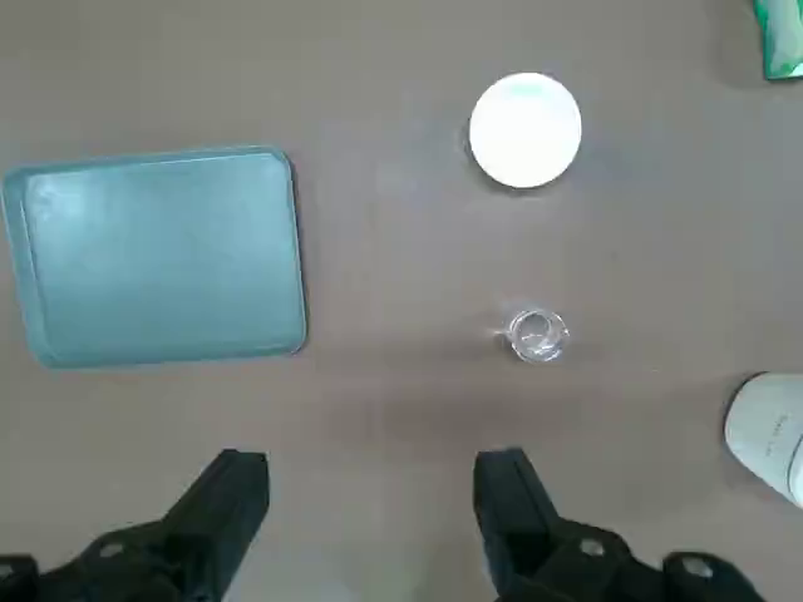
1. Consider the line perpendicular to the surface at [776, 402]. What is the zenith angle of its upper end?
84°
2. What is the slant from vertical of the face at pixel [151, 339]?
89°
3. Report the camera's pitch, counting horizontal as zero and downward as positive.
83°
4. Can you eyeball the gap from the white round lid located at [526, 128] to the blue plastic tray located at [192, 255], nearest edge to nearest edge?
20.9 cm
